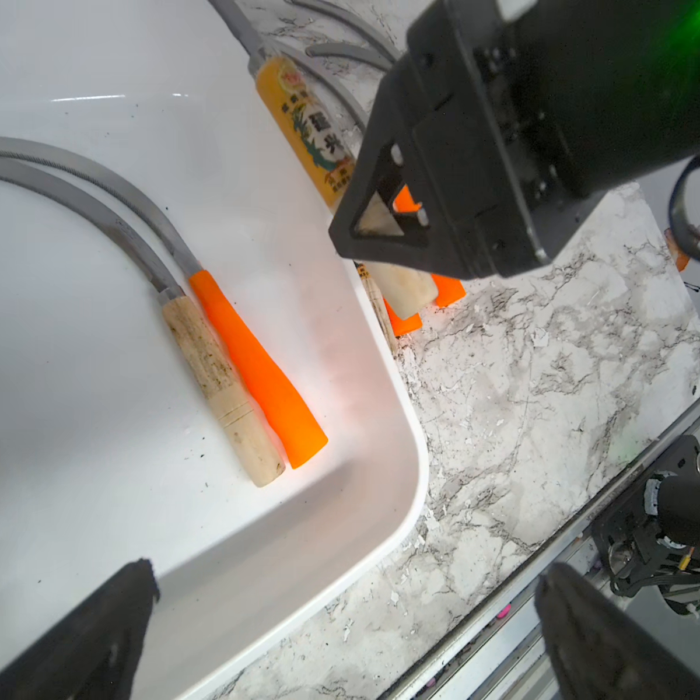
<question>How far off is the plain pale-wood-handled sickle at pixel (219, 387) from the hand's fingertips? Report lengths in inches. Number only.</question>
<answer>7.1</answer>
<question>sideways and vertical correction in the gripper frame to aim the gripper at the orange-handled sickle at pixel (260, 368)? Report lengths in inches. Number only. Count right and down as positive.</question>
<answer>[-2.1, 1.8]</answer>
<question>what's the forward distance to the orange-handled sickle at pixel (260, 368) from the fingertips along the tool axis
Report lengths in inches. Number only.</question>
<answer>7.1</answer>
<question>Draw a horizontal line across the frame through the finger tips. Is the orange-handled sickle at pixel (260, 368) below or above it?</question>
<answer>above</answer>
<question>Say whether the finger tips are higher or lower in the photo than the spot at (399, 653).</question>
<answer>higher</answer>
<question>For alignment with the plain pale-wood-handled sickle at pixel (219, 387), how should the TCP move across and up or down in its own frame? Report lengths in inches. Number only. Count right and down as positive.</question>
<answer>[-3.1, 1.8]</answer>
